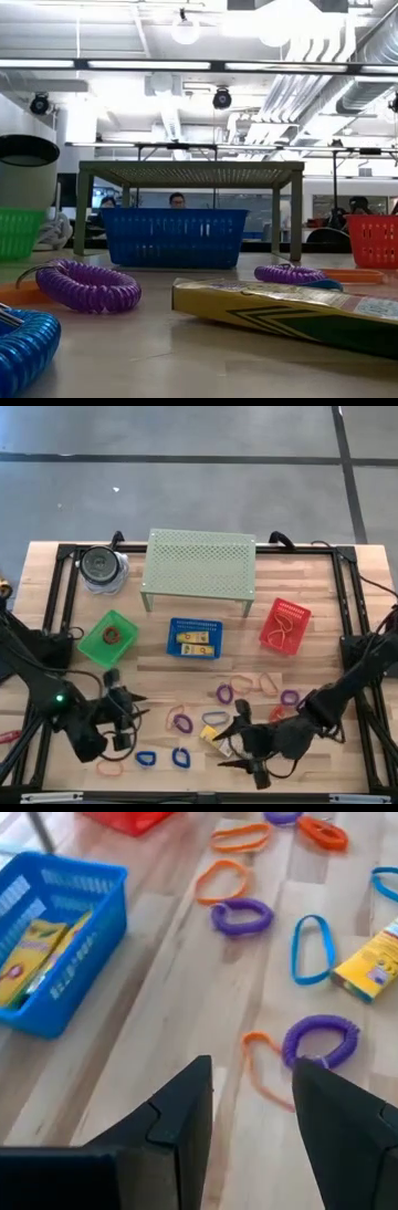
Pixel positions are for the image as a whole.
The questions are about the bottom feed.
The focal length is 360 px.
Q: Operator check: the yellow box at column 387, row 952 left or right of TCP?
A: Right, judging by the image.
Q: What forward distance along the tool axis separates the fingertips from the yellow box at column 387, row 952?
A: The yellow box at column 387, row 952: 0.182 meters.
